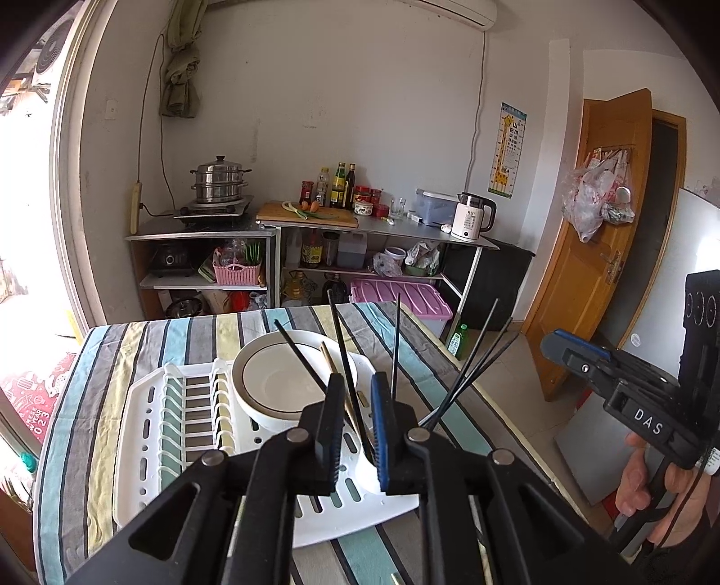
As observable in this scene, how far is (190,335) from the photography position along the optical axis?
0.450 metres

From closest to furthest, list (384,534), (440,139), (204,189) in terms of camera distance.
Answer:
(384,534) < (204,189) < (440,139)

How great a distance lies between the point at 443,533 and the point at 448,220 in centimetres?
157.8

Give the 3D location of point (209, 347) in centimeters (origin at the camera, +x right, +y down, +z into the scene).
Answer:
(-25.7, 6.7, 43.5)

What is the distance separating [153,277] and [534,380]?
2347 mm

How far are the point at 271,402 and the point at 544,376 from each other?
71.61 inches

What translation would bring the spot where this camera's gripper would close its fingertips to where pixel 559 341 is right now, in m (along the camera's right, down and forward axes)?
(0.138, -0.013, 0.019)

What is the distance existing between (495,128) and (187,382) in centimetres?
204.4

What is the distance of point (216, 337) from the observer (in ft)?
1.508

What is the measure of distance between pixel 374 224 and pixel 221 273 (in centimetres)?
75.0

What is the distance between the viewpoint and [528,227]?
68.59 inches

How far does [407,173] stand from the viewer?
1.482m

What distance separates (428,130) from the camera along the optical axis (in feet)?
4.454

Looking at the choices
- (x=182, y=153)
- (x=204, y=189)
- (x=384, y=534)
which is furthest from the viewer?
(x=182, y=153)

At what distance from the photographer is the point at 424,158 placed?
1.448 metres

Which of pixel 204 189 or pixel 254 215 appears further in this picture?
pixel 254 215

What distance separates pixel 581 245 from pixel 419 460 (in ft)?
6.369

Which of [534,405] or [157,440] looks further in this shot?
[534,405]

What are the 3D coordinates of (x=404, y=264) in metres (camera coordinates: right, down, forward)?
(0.299, -0.271, 1.667)

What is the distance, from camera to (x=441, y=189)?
5.131ft

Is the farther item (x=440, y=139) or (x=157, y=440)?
(x=440, y=139)

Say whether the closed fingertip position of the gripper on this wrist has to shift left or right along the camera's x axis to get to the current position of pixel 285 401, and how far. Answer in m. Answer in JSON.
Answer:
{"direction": "left", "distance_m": 0.084}

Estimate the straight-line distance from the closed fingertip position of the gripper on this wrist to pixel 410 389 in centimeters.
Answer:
32.9

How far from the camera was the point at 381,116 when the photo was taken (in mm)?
1286

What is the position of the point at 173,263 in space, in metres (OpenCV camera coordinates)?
(-0.897, -0.223, 1.137)

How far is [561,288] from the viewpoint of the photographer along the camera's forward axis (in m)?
1.527

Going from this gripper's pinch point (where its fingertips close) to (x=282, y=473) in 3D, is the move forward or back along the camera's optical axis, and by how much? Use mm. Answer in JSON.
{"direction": "back", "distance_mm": 71}
